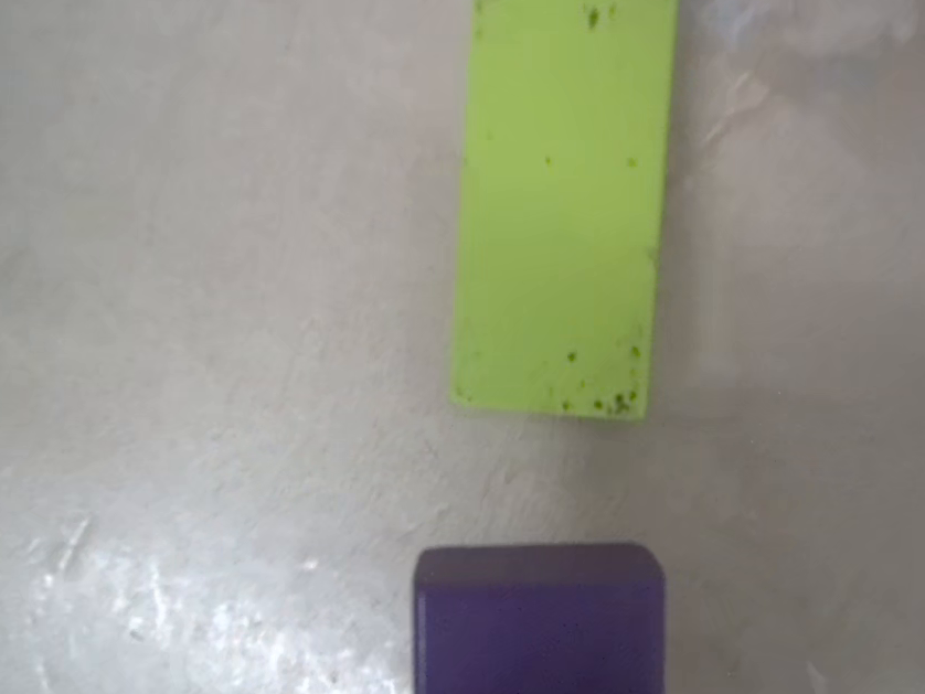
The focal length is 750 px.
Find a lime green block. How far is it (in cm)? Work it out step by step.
Pixel: (570, 31)
Endpoints: (462, 184), (662, 198)
Span in pixels = √((662 − 462)² + (198 − 184)²) = 200 px
Actual span ≈ 3.0 cm
Distance from the camera = focal length × actual span / span in pixels = 750 × 3.0 / 200 = 11.2 cm
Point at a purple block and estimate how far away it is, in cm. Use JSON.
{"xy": [540, 619], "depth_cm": 8.6}
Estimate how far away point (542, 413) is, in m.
0.12
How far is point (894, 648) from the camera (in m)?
0.13
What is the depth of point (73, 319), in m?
0.13
